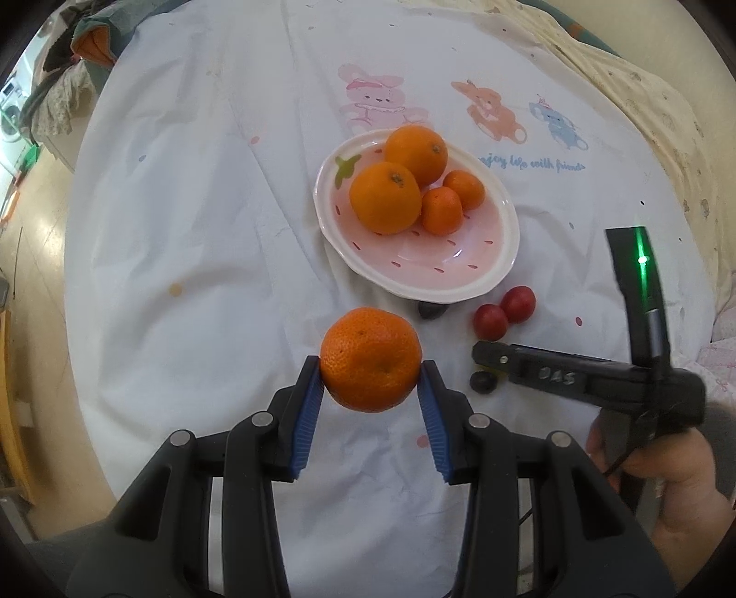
point column 426, row 352 distance from the pink plate @ column 460, row 272: 7.9 centimetres.
more distant: the orange tangerine @ column 370, row 360 or the white cartoon-print cloth @ column 207, row 230: The white cartoon-print cloth.
camera-to-pink plate @ column 460, row 272 distance: 24.4 centimetres.
